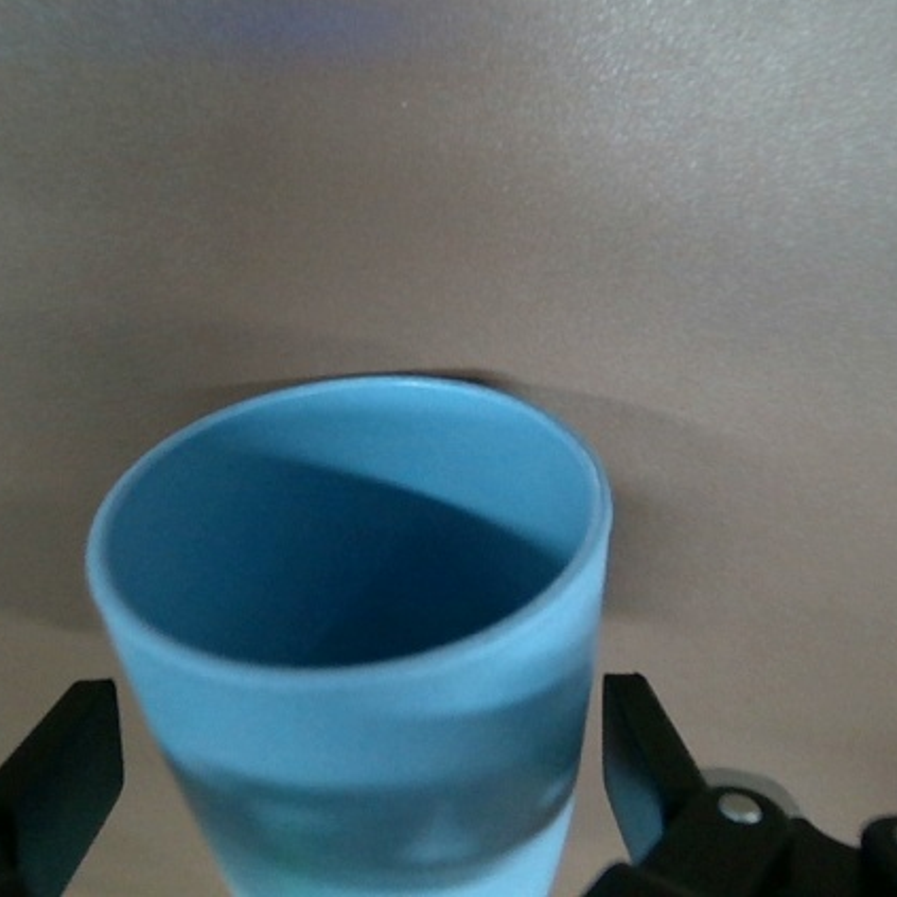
- fingers to the light blue cup forward along the gripper's pointing direction: 0.7 cm
- in-plane offset from the tool axis to the light blue cup: left: 0.3 cm, up: 2.2 cm
